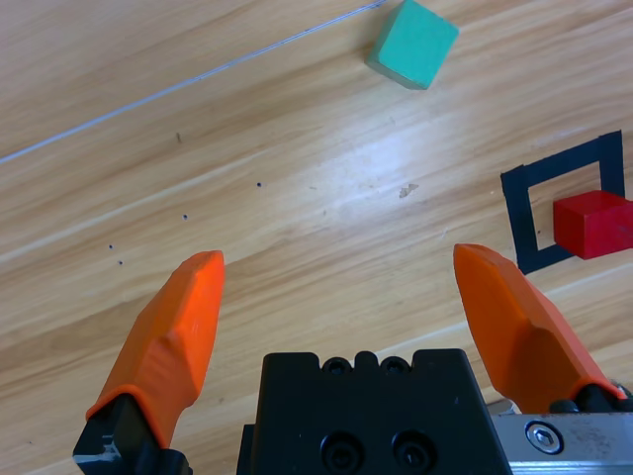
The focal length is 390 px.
[request] What's the camera's distance to the surface at (49, 78)?
[reply] Approx. 27.5 cm
[request] What's the camera's distance to the surface at (382, 207)?
[reply] Approx. 32.7 cm
[request] What's the camera's distance to the surface at (221, 169)?
[reply] Approx. 30.7 cm
[request] What's the camera's distance to the surface at (585, 388)?
[reply] Approx. 8.1 cm
